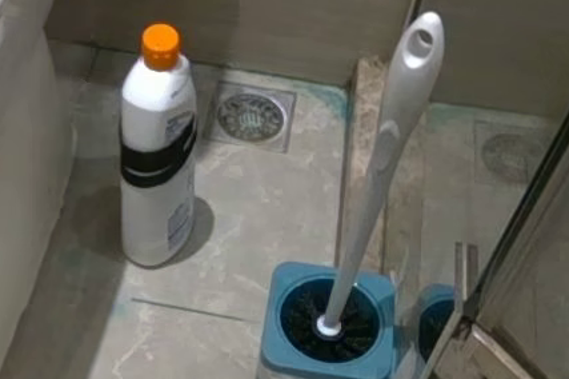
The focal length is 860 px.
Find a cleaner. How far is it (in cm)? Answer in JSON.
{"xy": [159, 96], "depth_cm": 72.1}
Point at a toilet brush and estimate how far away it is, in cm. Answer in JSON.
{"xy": [331, 334], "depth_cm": 66.7}
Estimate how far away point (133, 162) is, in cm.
77.4
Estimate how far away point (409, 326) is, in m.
0.605
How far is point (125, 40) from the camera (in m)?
1.066
